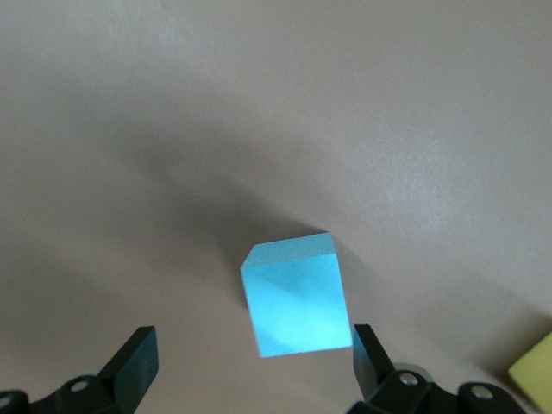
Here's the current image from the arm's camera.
If this image were projected onto a thin translucent screen, which side of the blue block seen at <290, 276> would the matte yellow foam cube seen at <530, 373> seem to be on, right or left, to someone standing behind the screen?
left

A person stands opposite the camera, facing it. Is 'reach right from the blue block seen at <290, 276>' the right advice for getting the matte yellow foam cube seen at <530, 373>?
no

